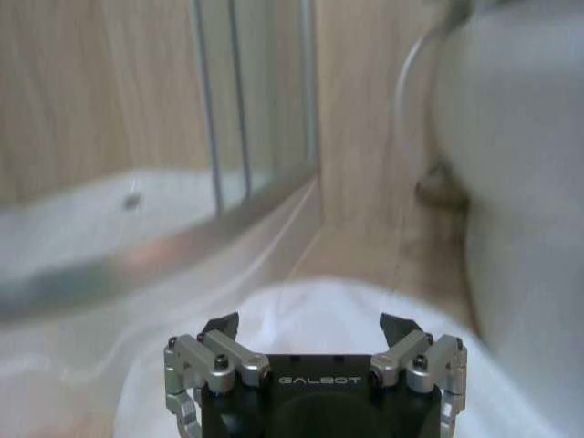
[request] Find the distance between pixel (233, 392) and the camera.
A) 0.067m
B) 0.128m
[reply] B
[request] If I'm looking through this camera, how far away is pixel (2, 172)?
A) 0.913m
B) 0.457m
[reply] A
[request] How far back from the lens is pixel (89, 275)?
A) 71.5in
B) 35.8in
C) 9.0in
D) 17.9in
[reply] D
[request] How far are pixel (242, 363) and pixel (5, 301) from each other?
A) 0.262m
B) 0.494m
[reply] B
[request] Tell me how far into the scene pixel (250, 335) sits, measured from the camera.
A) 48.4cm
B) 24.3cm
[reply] A
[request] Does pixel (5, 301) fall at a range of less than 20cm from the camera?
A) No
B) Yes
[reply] A
